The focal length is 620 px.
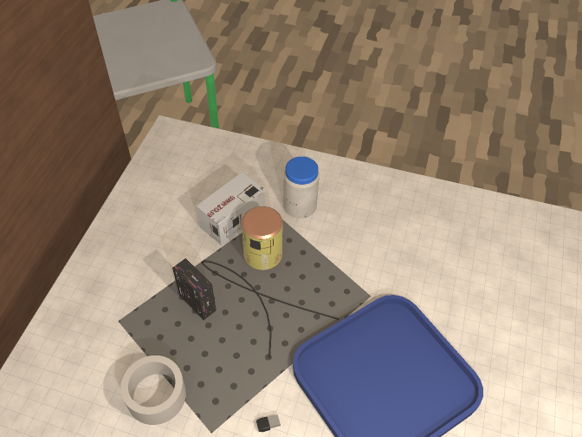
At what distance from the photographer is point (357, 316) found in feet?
3.629

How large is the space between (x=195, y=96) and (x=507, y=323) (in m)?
1.722

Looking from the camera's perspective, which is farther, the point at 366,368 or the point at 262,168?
the point at 262,168

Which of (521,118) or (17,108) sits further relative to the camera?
(521,118)

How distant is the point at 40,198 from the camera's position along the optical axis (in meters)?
1.245

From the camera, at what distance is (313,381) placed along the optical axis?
1044 millimetres

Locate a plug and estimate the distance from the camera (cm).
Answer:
(268, 423), 98.8 cm

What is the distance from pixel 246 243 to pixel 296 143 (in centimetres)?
127.1

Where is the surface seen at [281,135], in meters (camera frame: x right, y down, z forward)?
(-0.039, -0.317, 2.374)

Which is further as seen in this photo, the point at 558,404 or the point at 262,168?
the point at 262,168

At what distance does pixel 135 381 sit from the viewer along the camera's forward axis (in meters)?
1.019

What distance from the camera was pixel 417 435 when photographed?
3.259 feet

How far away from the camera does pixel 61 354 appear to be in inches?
41.86

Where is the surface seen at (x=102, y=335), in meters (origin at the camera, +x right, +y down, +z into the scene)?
(-0.336, 0.209, 1.087)

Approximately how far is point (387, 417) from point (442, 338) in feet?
0.558

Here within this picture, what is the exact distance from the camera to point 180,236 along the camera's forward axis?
122.3 cm

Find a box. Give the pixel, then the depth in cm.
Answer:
(229, 207), 118.1 cm

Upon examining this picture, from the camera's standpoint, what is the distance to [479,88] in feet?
8.381

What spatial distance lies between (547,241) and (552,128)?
1.344m
